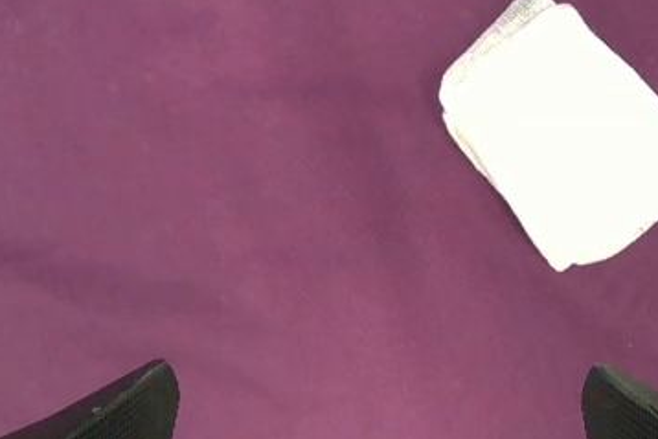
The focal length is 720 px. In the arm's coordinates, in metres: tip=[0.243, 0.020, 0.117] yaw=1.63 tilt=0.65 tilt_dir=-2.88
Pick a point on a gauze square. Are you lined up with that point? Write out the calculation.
Gauze square: pixel (574, 127)
Where the gripper would land if lowered vertically: (423, 274)
Error right in the image ≈ 0.045 m
Error up in the image ≈ 0.049 m
Image right, in the arm's axes = (cos(yaw), sin(yaw)) = (cos(1.63), sin(1.63)) = (-0.059, 0.998)
Image up, in the arm's axes = (-sin(yaw), cos(yaw)) = (-0.998, -0.059)
Move = error right × image right + error up × image up = 0.045 × (-0.059, 0.998) + 0.049 × (-0.998, -0.059) = (-0.052, 0.042) m
Target = tip + move = (0.243, 0.020) + (-0.052, 0.042) = (0.191, 0.062) m
Length of the move = √((-0.052)² + 0.042²) = 0.067 m
Lined up (within 0.02 m)? 0.067 ≥ 0.02, so no
